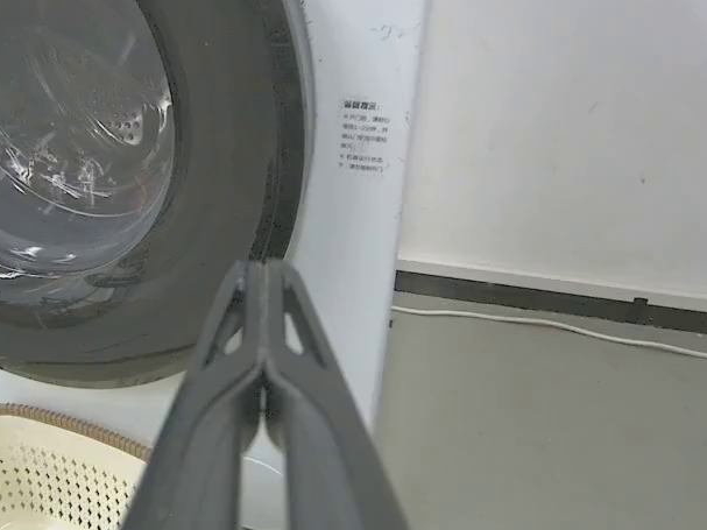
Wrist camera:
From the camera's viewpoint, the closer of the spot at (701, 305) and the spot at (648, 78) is the spot at (648, 78).
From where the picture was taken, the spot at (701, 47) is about 80.3 centimeters away.
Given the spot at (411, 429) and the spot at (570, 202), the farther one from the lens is the spot at (570, 202).
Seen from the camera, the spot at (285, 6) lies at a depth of 29.5 centimeters.
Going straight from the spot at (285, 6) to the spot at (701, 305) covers 90.2 centimeters.
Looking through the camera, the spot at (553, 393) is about 87.5 centimeters away.
